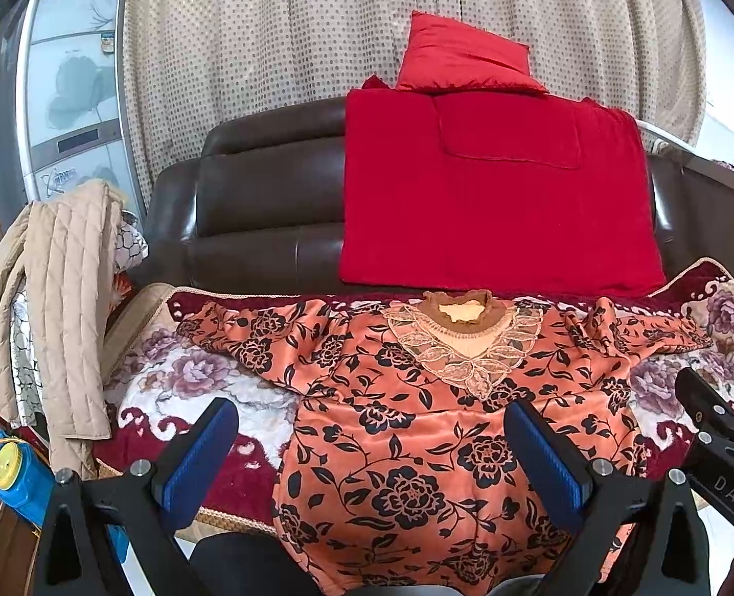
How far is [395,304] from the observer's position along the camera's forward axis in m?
0.553

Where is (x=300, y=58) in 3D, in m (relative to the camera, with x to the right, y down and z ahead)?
(-0.215, -0.778, 0.780)

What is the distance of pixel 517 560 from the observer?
23.5cm

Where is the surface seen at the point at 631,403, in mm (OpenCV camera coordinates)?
(381, 148, 311)

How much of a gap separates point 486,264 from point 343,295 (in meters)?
0.323

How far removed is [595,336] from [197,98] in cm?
130.3

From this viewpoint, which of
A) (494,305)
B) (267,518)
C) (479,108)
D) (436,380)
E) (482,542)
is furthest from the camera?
(479,108)

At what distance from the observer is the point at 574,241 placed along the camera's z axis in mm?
625

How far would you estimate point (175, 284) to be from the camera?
2.432ft

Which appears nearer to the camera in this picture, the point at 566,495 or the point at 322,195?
the point at 566,495

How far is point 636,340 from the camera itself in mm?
423

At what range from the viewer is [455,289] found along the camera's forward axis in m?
0.659

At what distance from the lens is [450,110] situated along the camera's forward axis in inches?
26.96

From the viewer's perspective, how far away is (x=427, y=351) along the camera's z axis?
470 millimetres

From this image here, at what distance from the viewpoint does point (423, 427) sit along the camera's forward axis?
334mm

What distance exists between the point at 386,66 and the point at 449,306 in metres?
0.805

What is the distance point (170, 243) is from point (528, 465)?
98.3 cm

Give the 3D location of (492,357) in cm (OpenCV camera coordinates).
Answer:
(19.2, 8.9, 44.3)

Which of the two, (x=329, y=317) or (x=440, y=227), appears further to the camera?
(x=440, y=227)

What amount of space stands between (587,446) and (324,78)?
1114mm

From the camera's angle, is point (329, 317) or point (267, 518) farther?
point (329, 317)

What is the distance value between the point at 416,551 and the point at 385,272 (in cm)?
53.9

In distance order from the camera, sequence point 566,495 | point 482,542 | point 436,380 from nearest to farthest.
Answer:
point 566,495 → point 482,542 → point 436,380
